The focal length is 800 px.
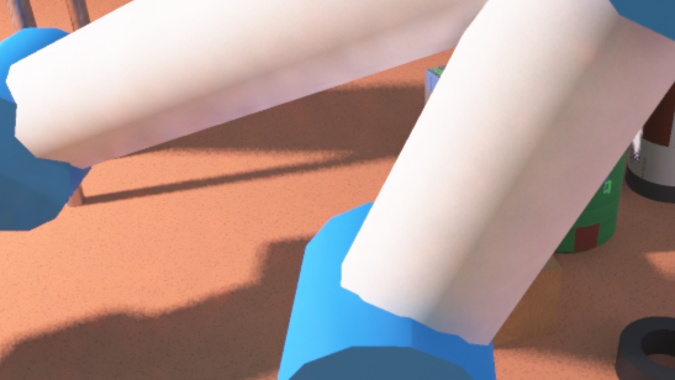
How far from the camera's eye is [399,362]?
27.4 cm

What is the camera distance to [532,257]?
0.886ft

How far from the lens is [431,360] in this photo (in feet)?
0.895

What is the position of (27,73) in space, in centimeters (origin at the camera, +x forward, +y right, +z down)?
(41.2, -15.6, -5.8)

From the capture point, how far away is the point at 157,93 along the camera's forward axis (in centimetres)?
35.1

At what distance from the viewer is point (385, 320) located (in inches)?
11.14

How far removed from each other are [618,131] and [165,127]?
21.1 centimetres

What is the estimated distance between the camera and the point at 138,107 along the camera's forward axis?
364 mm

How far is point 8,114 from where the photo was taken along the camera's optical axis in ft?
1.373

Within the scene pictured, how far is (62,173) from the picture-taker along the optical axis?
0.434m

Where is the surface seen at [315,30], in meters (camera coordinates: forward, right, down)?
(0.290, -0.008, -0.057)

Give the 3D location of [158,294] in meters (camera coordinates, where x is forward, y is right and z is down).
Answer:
(0.545, -0.121, 0.071)

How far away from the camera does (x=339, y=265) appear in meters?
0.320
